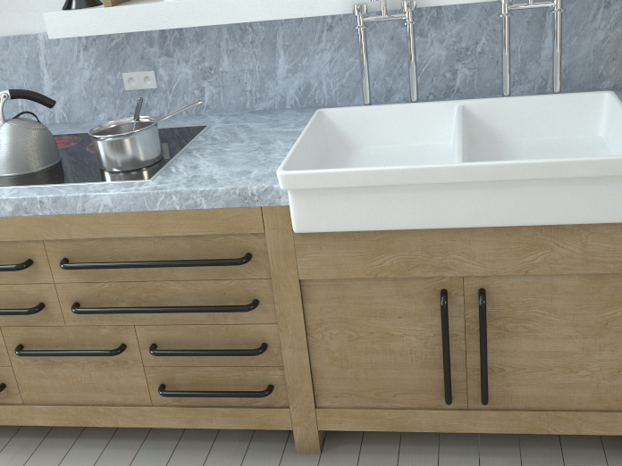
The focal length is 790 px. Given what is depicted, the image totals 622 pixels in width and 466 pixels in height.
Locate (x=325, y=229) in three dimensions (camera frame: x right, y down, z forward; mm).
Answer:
(43, -9, 2301)

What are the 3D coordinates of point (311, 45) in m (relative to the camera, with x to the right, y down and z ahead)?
(0.00, -0.72, 3.05)

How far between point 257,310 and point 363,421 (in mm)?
511

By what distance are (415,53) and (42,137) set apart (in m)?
1.31

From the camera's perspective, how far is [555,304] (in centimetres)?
230

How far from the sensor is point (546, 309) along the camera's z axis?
2315mm

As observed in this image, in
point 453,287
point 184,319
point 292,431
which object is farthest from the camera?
point 292,431

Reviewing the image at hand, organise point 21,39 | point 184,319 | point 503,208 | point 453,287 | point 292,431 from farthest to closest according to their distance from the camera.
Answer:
point 21,39 → point 292,431 → point 184,319 → point 453,287 → point 503,208

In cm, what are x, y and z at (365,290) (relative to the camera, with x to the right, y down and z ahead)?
(17, 17, 239)

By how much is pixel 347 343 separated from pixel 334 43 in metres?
1.21

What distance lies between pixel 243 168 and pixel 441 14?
1.01m

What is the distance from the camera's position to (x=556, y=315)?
2316 millimetres

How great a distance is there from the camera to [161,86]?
3220mm

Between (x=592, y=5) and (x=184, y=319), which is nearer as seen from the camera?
(x=184, y=319)

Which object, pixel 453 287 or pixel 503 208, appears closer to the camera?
pixel 503 208

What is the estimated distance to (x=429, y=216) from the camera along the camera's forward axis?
2.23 meters

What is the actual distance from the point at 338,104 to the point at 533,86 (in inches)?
29.2

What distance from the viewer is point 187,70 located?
125 inches

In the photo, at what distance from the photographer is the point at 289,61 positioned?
309 centimetres

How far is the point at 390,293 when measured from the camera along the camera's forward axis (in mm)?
2381

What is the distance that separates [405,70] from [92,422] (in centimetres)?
173

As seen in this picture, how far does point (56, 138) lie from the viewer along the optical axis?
3.10 metres

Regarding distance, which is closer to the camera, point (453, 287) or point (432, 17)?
point (453, 287)
